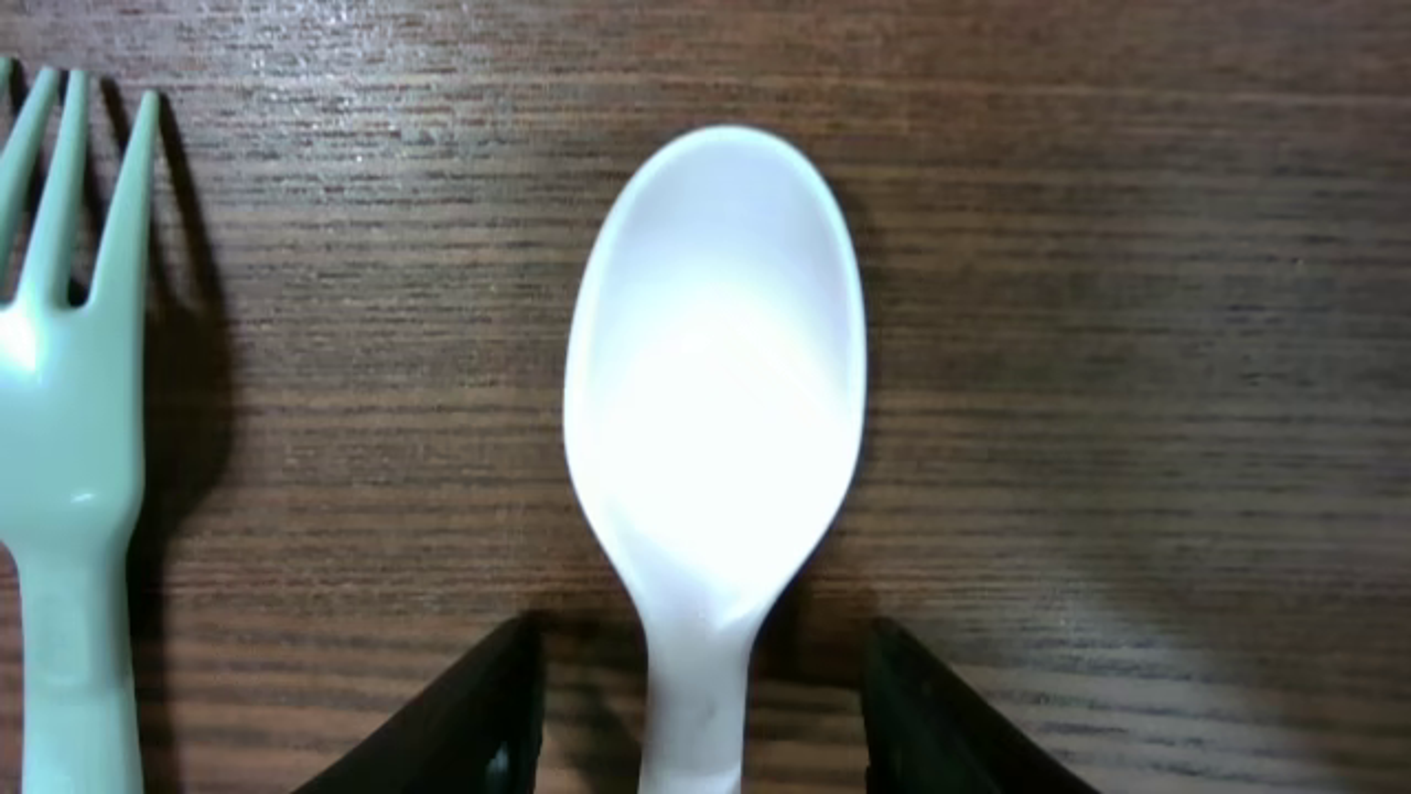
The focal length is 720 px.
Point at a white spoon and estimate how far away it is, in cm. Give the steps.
Location: (717, 340)
Endpoints: (567, 459), (854, 459)
Span in pixels = 854 - 567 = 287 px
Physical span ≈ 3.2 cm
Depth = focal length · physical span / span in pixels = 720 · 3.2 / 287 = 8.0 cm
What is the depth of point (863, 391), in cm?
8.1
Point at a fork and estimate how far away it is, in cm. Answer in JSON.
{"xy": [71, 345], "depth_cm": 7.5}
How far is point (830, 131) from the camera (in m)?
0.08
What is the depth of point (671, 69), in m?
0.08
